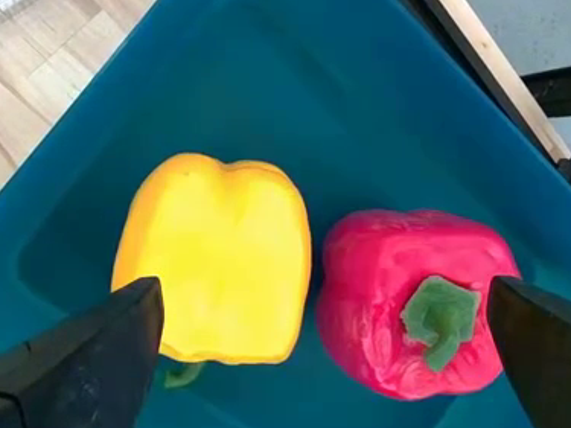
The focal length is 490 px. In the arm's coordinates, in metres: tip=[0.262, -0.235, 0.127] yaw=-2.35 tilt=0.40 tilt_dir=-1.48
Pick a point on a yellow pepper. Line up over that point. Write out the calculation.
Yellow pepper: at (213, 258)
Spot straight below the gripper: (268, 263)
Offset right in the image ≈ -0.018 m
Offset up in the image ≈ 0.003 m
Image right, in the arm's axes = (cos(yaw), sin(yaw)) = (cos(-2.35), sin(-2.35)) = (-0.703, -0.711)
Image up, in the arm's axes = (-sin(yaw), cos(yaw)) = (0.711, -0.703)
Move = offset right × image right + offset up × image up = -0.018 × (-0.703, -0.711) + 0.003 × (0.711, -0.703) = (0.015, 0.011) m
Target = tip + move = (0.262, -0.235) + (0.015, 0.011) = (0.277, -0.224) m
Distance to move = √(0.015² + 0.011²) = 0.019 m
Lined up already (within 0.02 m)? 0.019 < 0.02, so yes
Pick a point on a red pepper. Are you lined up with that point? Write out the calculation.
Red pepper: at (411, 305)
Spot straight below the gripper: (268, 263)
Offset right in the image ≈ 0.055 m
Offset up in the image ≈ -0.017 m
Image right, in the arm's axes = (cos(yaw), sin(yaw)) = (cos(-2.35), sin(-2.35)) = (-0.703, -0.711)
Image up, in the arm's axes = (-sin(yaw), cos(yaw)) = (0.711, -0.703)
Move = offset right × image right + offset up × image up = 0.055 × (-0.703, -0.711) + (-0.017) × (0.711, -0.703) = (-0.051, -0.027) m
Target = tip + move = (0.262, -0.235) + (-0.051, -0.027) = (0.211, -0.262) m
Distance to move = √((-0.051)² + (-0.027)²) = 0.058 m
Lined up (within 0.02 m)? 0.058 ≥ 0.02, so no
